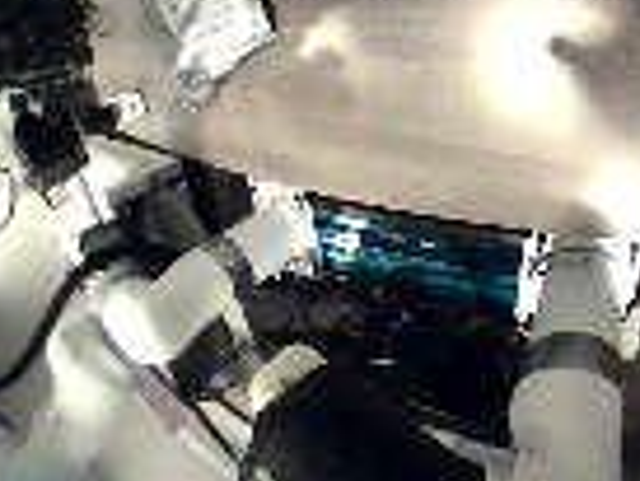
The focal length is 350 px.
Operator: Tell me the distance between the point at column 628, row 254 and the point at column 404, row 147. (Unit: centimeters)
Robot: ~27.7 centimeters
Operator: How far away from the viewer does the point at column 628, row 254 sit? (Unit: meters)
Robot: Looks like 0.298 meters.
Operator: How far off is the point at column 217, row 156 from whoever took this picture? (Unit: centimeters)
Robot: That's 51.5 centimeters.
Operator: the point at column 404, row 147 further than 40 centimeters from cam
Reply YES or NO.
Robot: NO.
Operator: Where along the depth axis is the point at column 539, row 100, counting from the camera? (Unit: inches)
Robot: About 8.5 inches.
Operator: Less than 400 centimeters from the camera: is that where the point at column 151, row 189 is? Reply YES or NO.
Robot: YES.
